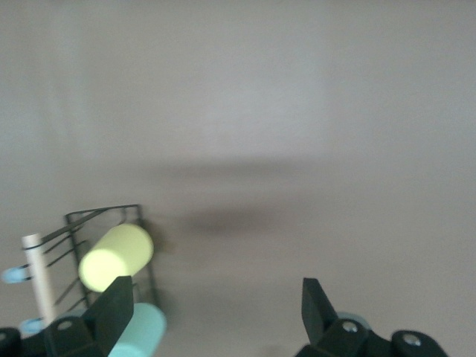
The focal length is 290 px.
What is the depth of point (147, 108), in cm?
47.7
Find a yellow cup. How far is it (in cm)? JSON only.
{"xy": [123, 252], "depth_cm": 37.6}
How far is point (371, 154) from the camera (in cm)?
47.7
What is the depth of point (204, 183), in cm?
49.3
